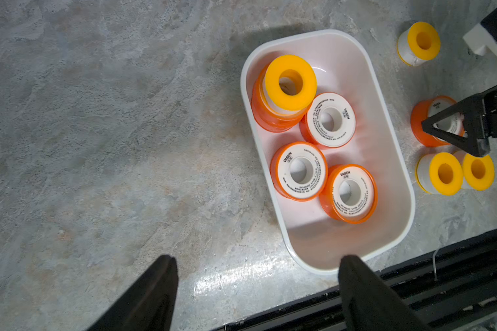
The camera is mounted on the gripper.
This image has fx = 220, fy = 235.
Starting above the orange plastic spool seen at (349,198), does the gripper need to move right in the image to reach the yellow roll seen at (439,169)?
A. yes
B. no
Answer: A
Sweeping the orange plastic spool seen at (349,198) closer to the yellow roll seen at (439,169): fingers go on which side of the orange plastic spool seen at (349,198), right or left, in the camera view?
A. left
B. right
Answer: A
